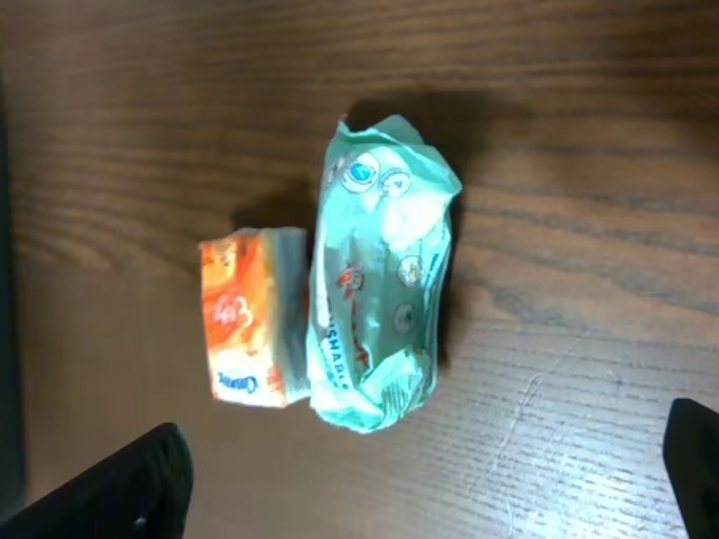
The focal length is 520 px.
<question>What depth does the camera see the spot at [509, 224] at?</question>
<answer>~18.8 cm</answer>
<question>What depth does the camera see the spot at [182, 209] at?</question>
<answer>~28.8 cm</answer>
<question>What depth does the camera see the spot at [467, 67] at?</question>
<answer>~19.2 cm</answer>
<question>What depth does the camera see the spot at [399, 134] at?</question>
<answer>~17.6 cm</answer>
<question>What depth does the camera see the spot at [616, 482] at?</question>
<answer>~17.3 cm</answer>
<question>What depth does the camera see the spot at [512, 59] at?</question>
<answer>~18.3 cm</answer>
